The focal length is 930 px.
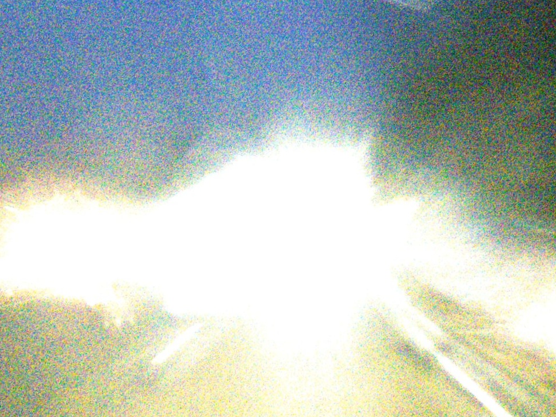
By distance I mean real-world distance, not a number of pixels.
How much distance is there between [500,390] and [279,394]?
6.80 ft

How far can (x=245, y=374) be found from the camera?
31.6 feet

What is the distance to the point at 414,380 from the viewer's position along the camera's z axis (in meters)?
9.45

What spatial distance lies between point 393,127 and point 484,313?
47.1 m

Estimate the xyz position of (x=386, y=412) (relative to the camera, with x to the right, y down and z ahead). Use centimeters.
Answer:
(91, 164, 777)

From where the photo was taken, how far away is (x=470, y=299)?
1853 cm

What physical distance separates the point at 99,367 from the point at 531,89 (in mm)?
19743

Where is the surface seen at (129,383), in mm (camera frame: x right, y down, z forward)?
(-1439, 1616, 9028)

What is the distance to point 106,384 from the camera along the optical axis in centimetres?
894

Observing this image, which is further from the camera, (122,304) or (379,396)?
(122,304)

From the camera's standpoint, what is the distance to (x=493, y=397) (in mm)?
8515

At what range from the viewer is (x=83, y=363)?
402 inches

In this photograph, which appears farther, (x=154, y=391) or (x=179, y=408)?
(x=154, y=391)

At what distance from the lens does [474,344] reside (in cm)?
1144

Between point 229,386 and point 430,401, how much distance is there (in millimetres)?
1989

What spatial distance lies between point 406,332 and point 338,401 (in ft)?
19.0

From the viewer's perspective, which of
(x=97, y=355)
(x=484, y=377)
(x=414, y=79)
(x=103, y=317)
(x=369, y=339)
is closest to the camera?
(x=484, y=377)

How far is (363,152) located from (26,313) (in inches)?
1871

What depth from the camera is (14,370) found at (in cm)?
985

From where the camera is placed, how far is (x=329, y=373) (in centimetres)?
972

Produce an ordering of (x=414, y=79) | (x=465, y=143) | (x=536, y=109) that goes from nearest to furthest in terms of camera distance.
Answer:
(x=536, y=109), (x=465, y=143), (x=414, y=79)

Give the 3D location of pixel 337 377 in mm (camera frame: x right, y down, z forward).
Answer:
(615, 1648, 9476)

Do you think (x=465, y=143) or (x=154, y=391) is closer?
(x=154, y=391)
